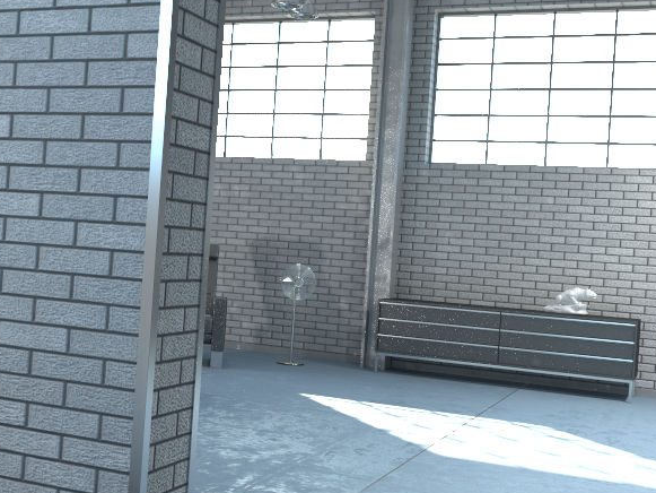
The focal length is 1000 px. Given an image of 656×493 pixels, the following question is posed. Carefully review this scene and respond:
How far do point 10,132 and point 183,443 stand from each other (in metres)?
0.99

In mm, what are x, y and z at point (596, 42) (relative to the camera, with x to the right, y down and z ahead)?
(2473, -1887, 9521)

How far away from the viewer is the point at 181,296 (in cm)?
271

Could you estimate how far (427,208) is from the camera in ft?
32.2

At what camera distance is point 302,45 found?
10507 millimetres

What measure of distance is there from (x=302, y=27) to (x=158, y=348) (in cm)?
831

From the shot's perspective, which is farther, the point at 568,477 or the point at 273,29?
the point at 273,29

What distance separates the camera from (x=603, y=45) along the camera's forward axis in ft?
31.2

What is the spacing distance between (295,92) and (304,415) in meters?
4.70

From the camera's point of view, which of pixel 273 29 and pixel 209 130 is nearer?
pixel 209 130

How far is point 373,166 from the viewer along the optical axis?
10.0 meters

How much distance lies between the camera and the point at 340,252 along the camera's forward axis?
10101mm

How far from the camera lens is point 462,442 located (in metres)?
6.20

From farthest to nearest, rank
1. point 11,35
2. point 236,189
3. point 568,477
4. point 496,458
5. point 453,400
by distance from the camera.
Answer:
1. point 236,189
2. point 453,400
3. point 496,458
4. point 568,477
5. point 11,35

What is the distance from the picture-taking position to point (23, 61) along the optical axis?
8.89ft

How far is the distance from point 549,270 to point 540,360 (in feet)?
3.07

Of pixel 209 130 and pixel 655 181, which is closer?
pixel 209 130

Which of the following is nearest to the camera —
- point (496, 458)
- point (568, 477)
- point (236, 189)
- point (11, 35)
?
point (11, 35)

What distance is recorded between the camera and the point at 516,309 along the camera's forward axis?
30.5 feet

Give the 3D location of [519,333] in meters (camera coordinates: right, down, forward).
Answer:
(1.67, 0.76, 8.96)

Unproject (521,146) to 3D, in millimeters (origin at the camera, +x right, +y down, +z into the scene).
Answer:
(1825, -952, 9730)

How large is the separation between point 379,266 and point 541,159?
5.95 ft

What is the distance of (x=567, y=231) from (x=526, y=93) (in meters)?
1.39
